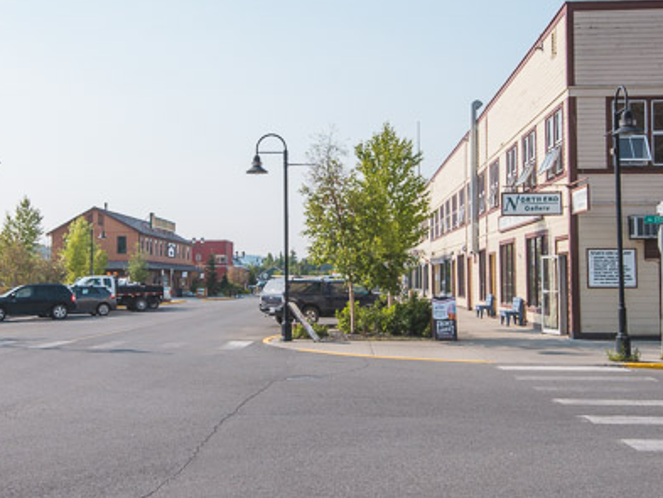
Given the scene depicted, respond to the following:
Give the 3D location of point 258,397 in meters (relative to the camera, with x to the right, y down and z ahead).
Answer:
(-1.05, 2.17, 12.32)

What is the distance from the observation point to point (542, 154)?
25.4 meters

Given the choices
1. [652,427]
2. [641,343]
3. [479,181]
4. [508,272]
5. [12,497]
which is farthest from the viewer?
[479,181]

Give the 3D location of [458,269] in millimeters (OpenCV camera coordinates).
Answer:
(7108, 1123, 46225)

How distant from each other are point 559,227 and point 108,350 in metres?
12.5

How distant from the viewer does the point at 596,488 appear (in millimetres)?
6846

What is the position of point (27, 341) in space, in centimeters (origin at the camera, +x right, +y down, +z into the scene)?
(-864, 263, 2437)

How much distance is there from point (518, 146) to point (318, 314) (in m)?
9.84

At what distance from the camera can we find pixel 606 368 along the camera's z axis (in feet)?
52.1

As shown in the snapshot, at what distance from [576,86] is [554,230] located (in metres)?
4.23

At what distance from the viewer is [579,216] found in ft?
70.9

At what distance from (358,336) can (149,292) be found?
31453 mm

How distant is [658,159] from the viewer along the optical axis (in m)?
21.7

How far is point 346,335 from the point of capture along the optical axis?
24030mm

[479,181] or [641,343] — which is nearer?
[641,343]

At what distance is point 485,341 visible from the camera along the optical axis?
869 inches

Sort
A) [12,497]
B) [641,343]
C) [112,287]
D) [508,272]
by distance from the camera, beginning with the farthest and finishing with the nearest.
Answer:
[112,287] → [508,272] → [641,343] → [12,497]

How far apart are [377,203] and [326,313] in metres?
9.04

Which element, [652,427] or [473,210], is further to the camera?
[473,210]

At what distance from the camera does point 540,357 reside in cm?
1810

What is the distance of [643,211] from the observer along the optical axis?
2158cm

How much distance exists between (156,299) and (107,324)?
20445 millimetres

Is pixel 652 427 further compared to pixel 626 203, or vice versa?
pixel 626 203
